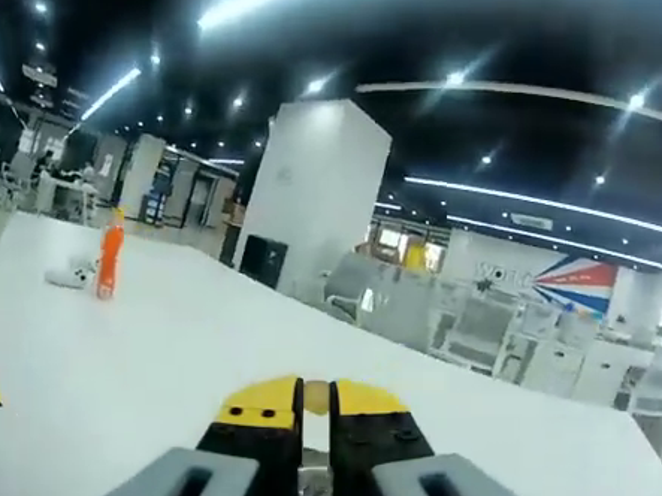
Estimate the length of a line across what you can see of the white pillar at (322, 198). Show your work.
True size ≈ 144.9 cm
Endpoints: (257, 178), (371, 213)
Size in pixels = √((371 − 257)² + (213 − 178)²) = 119 px
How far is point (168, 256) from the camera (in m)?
1.481
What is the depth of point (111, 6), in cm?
236.5
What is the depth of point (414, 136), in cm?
411.5
